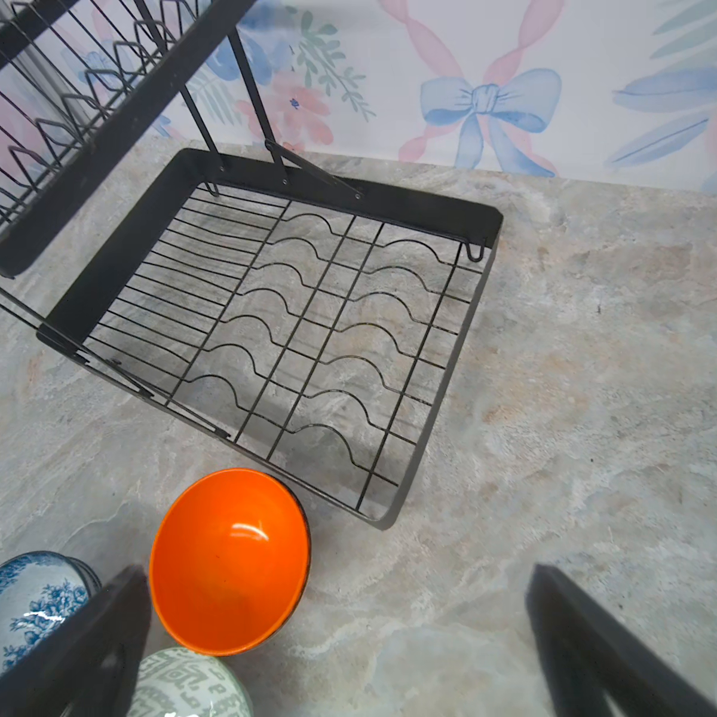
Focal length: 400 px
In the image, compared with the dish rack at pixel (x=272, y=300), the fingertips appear lower.
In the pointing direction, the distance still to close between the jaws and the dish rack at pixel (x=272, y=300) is 37.9 cm.
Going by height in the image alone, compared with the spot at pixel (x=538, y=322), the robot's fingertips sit lower.
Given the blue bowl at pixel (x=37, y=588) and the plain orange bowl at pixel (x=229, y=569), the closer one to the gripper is the plain orange bowl.
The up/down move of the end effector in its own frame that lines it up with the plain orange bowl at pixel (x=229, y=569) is 19.3 cm down.
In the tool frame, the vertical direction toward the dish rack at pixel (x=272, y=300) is down.
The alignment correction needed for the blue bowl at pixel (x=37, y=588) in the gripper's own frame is 24.4 cm left and 21.7 cm down.
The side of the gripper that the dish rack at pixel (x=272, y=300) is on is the left.
